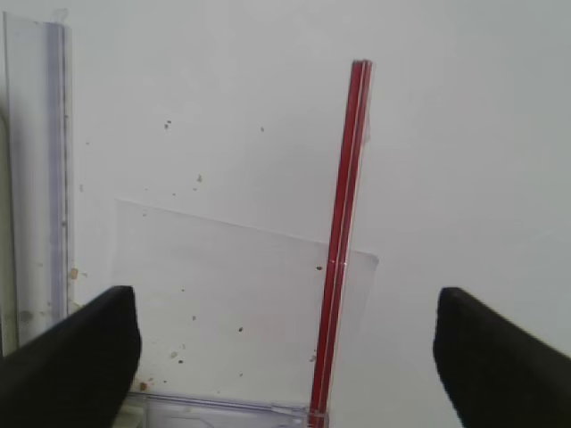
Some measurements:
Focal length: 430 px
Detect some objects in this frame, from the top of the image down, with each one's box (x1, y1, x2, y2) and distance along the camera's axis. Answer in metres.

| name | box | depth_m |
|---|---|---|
| clear plastic strip | [4, 13, 70, 344] | 0.238 |
| red plastic strip | [310, 61, 372, 413] | 0.236 |
| clear plastic sheet | [113, 201, 377, 405] | 0.267 |

